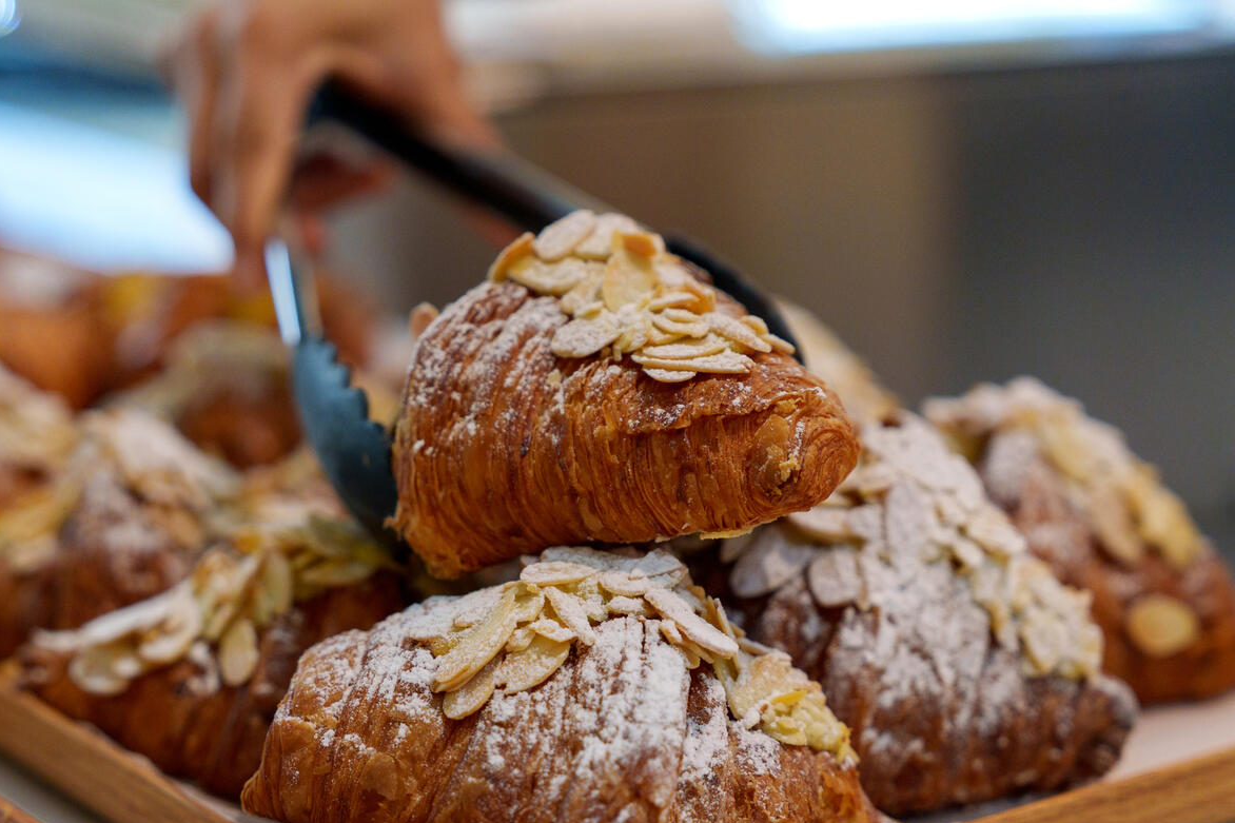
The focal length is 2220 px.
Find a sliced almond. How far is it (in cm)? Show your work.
Location: (701, 364)
Edge pixels: (634, 359), (751, 364)
Apparent size = sqrt((751 - 634)^2 + (364 - 359)^2) = 117 px
True size ≈ 2.5 cm
Depth = focal length * true size / apparent size = 2220 * 2.5 / 117 = 47.4 cm
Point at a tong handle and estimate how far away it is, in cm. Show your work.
Location: (514, 188)
Edge pixels: (314, 103), (790, 332)
Apparent size = sqrt((790 - 314)^2 + (332 - 103)^2) = 528 px
True size ≈ 14.6 cm
Depth = focal length * true size / apparent size = 2220 * 14.6 / 528 = 61.4 cm
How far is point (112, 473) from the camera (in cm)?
60.4
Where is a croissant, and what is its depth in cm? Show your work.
Location: (565, 750)
Edge pixels: (266, 741), (855, 769)
Apparent size = sqrt((855 - 266)^2 + (769 - 741)^2) = 590 px
True size ≈ 12.3 cm
Depth = focal length * true size / apparent size = 2220 * 12.3 / 590 = 46.3 cm
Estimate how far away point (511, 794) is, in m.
0.455
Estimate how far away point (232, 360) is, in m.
0.726
